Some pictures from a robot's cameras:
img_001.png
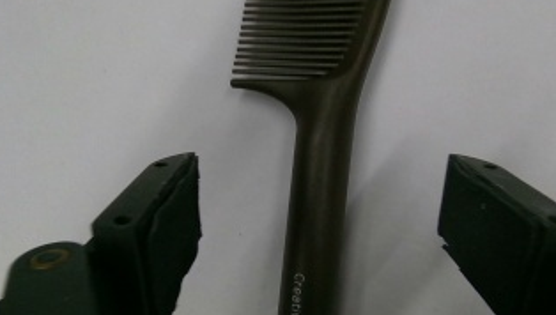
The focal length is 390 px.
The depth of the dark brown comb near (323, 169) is 0.12 meters.
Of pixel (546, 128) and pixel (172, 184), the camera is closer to pixel (172, 184).
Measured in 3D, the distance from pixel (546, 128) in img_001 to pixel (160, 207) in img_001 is 0.12 meters.
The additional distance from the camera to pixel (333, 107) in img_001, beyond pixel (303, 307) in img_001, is 0.02 meters.
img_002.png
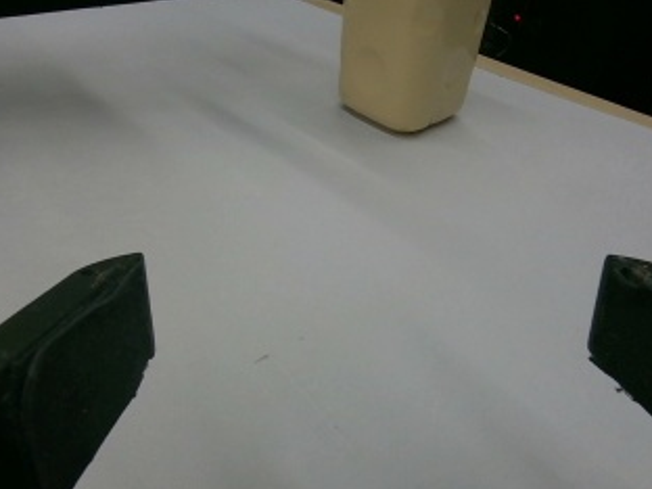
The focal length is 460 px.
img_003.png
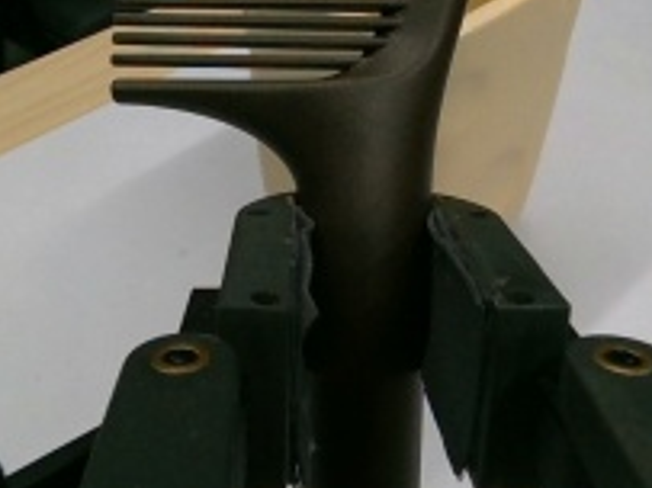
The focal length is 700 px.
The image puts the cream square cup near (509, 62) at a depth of 0.19 meters.
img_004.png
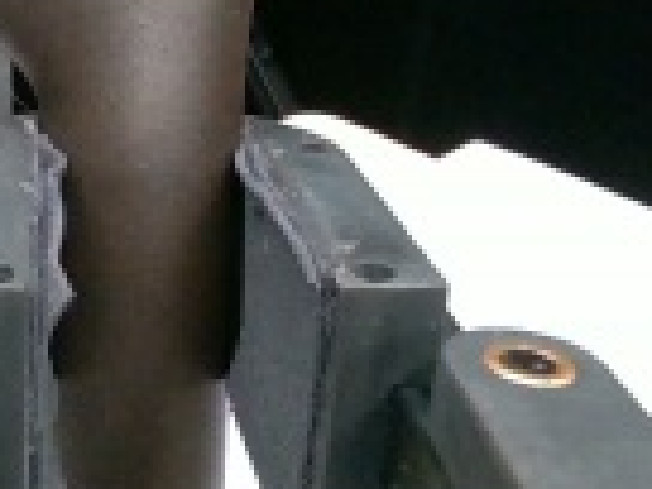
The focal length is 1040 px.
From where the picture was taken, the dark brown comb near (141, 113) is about 0.10 meters away.
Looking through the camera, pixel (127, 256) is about 0.10 meters away.
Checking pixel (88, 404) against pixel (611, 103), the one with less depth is pixel (88, 404).
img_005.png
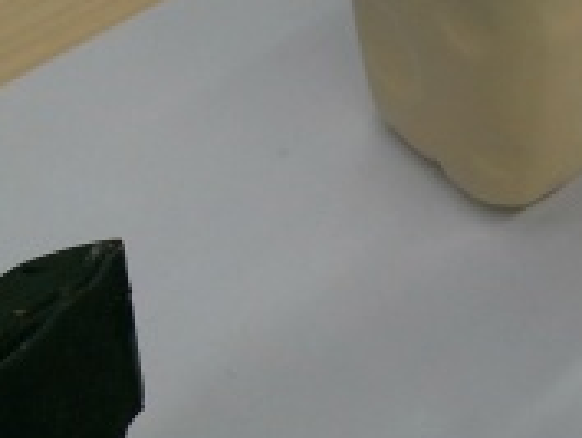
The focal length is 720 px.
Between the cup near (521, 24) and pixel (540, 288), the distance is 0.09 meters.
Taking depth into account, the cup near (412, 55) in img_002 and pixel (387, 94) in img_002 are 0.03 meters apart.
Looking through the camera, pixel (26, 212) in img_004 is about 0.08 meters away.
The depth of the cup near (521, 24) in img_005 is 0.16 meters.
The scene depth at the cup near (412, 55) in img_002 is 0.30 meters.
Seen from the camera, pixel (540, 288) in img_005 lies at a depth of 0.22 meters.
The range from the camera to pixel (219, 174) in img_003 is 0.31 meters.
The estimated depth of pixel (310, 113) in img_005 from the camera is 0.28 meters.
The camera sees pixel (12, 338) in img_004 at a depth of 0.08 meters.
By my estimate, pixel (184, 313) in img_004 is 0.10 meters from the camera.
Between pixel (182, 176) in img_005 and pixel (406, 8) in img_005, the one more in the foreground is pixel (406, 8) in img_005.
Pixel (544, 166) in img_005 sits 0.21 meters from the camera.
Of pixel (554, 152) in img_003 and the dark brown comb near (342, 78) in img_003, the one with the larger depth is pixel (554, 152) in img_003.
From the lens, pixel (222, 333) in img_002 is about 0.20 meters away.
